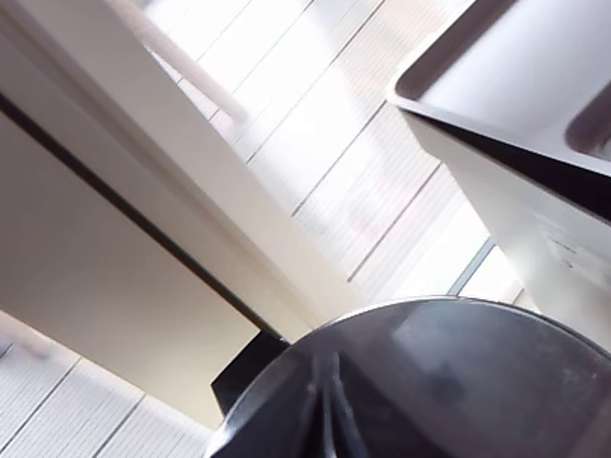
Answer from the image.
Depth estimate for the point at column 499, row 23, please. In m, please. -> 0.503
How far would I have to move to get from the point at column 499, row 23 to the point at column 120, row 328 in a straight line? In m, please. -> 0.363
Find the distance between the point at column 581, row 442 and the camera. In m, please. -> 0.339
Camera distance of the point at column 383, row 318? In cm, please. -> 42.8
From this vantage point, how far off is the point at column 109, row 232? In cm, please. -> 48.1
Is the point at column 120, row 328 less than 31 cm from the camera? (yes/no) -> no
